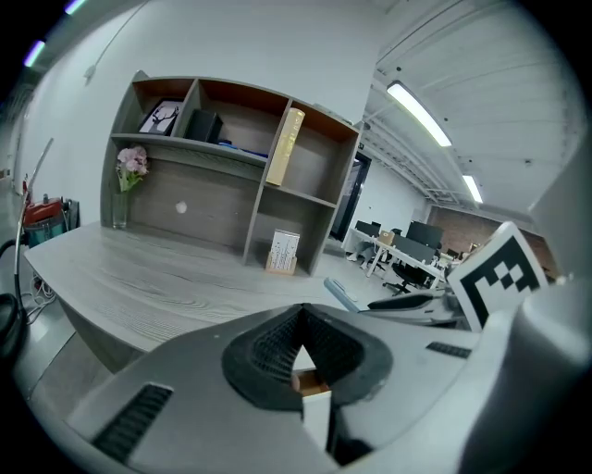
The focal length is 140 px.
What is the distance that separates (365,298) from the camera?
1795 millimetres

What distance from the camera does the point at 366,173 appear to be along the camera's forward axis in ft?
10.460

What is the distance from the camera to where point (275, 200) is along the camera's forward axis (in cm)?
53.6

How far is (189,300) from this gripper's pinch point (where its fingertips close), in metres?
0.281

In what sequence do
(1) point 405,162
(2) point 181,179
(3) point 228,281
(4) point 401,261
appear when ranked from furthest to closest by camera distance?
(1) point 405,162 > (4) point 401,261 > (2) point 181,179 > (3) point 228,281

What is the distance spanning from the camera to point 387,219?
3.643 meters

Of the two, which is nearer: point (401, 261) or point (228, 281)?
point (228, 281)

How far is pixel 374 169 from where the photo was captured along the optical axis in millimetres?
3201

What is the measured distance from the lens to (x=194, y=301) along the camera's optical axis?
239mm

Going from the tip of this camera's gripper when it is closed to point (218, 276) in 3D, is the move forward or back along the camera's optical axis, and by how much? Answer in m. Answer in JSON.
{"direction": "forward", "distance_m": 0.239}

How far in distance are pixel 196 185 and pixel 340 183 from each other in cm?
53.7

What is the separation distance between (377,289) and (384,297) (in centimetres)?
26.3

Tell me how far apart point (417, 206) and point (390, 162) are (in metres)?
1.981

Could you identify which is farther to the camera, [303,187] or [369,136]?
[369,136]

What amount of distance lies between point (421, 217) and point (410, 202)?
87.5 cm

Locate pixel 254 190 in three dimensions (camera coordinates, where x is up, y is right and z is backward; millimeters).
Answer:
(173, -165, -503)

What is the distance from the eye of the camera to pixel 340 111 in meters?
0.462

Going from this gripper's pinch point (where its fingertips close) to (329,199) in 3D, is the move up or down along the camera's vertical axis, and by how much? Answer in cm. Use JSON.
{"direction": "up", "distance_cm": 19.0}

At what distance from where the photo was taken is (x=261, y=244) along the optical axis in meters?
0.574

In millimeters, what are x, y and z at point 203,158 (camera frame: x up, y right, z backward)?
(276, -337, -407)

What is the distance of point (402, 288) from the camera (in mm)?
2142

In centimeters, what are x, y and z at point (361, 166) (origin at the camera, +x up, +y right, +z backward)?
(187.0, 168.9, -334.2)

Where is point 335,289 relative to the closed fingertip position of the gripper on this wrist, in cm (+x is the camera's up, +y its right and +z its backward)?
(-3.0, 4.9, -9.5)

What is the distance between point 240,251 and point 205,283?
0.238 meters

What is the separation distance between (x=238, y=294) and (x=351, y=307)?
26.4 cm

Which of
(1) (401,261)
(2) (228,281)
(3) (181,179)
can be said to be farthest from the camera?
(1) (401,261)

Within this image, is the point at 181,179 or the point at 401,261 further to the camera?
the point at 401,261
